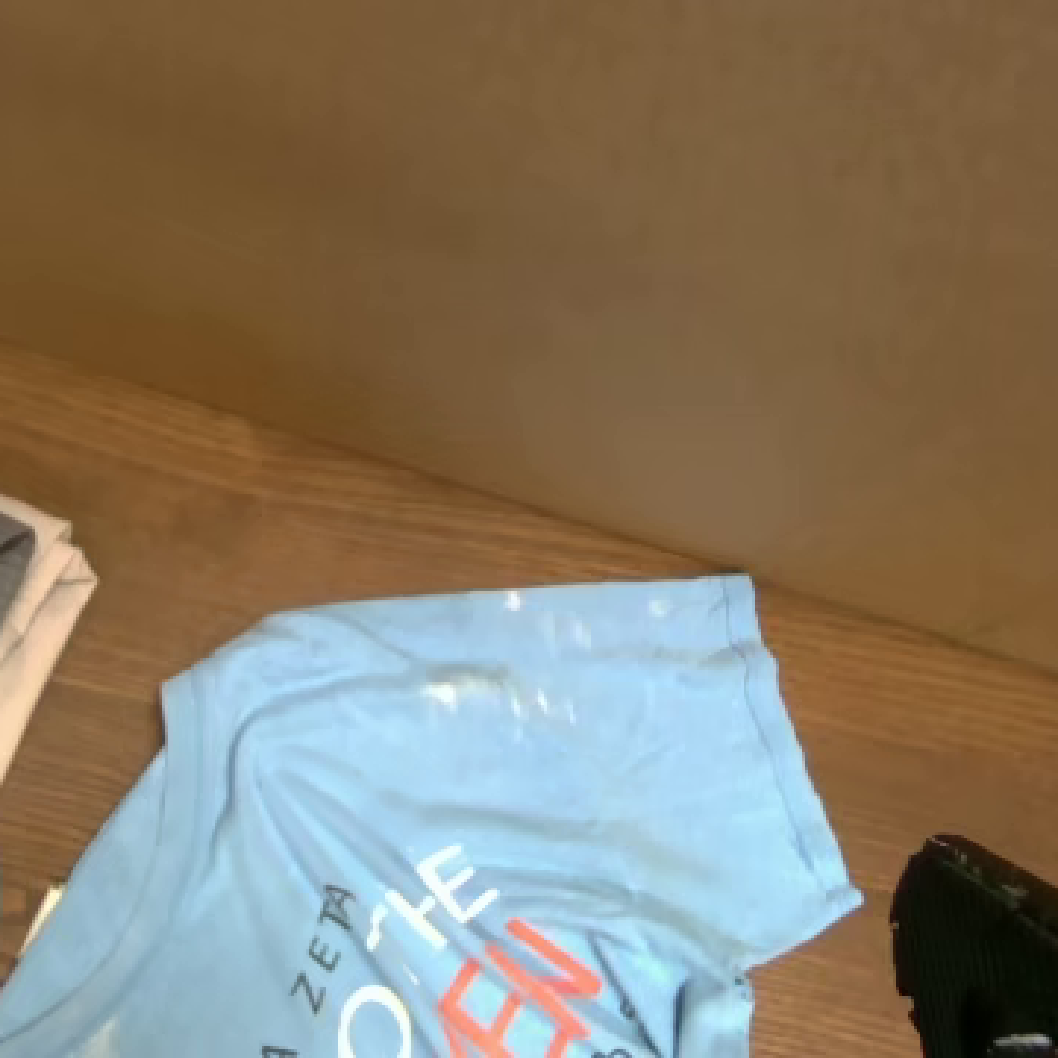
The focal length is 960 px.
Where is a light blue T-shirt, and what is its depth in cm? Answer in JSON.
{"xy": [465, 847], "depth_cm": 44.8}
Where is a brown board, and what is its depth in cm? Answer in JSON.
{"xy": [865, 292], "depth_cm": 34.9}
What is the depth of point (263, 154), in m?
0.35
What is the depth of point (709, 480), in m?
0.48
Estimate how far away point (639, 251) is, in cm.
35.3
